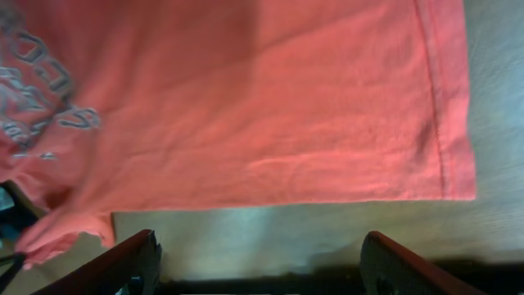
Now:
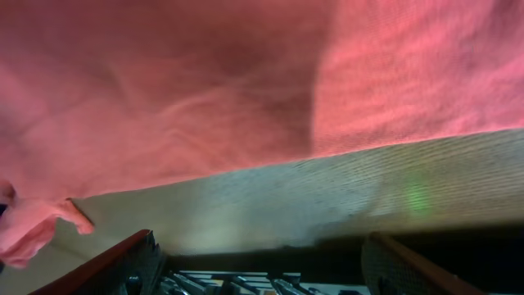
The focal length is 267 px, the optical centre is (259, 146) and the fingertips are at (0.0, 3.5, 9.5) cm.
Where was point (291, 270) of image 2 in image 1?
[293, 290]
